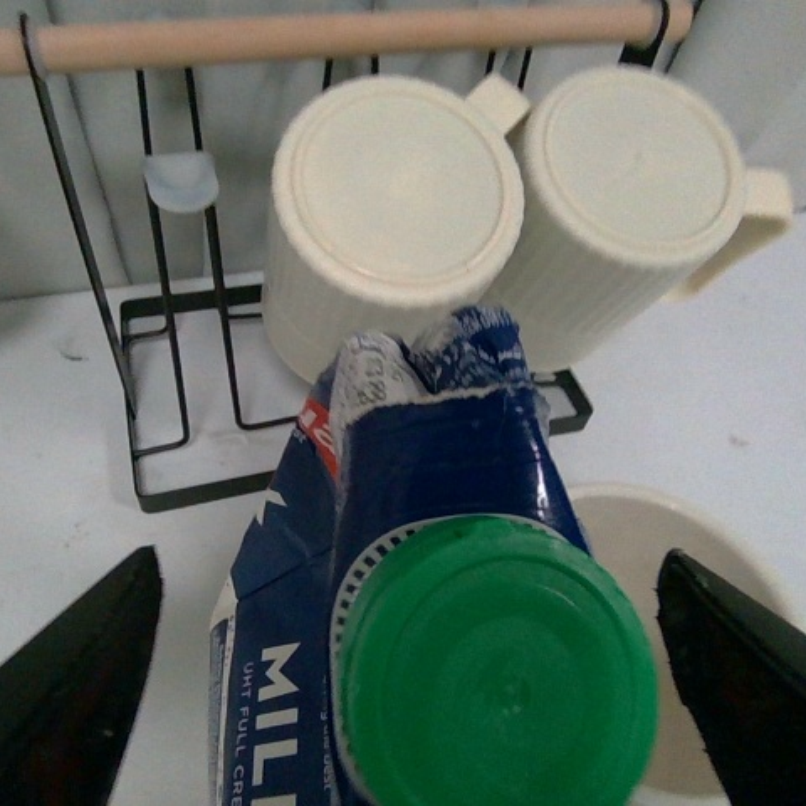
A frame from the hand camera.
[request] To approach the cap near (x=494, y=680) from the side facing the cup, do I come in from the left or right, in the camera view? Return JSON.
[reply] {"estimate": "right"}
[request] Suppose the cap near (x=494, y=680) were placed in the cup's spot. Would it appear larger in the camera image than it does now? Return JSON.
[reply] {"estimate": "no"}
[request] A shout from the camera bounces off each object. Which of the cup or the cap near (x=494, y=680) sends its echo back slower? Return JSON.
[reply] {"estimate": "the cup"}
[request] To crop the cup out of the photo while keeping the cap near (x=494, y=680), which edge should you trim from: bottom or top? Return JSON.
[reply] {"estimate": "top"}
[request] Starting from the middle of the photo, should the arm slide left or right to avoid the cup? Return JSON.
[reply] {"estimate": "left"}
